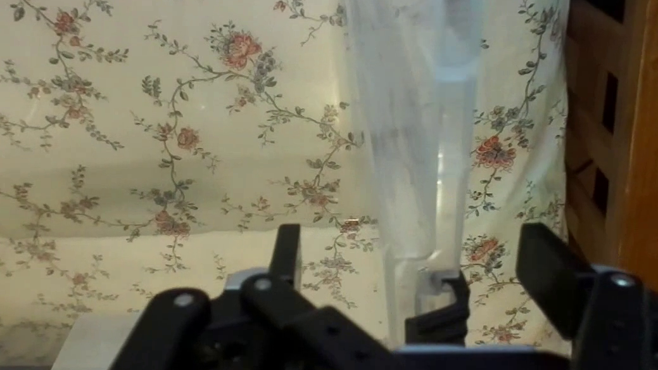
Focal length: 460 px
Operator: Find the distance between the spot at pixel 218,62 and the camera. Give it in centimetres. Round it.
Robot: approximately 40 centimetres
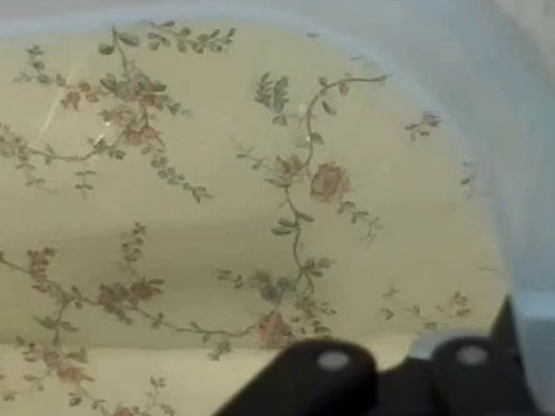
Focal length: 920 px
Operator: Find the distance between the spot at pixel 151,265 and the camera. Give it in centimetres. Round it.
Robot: approximately 57 centimetres
